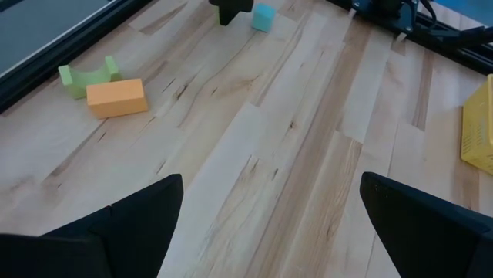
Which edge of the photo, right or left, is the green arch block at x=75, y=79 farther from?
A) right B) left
A
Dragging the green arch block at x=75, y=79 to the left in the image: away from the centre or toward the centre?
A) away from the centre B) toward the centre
A
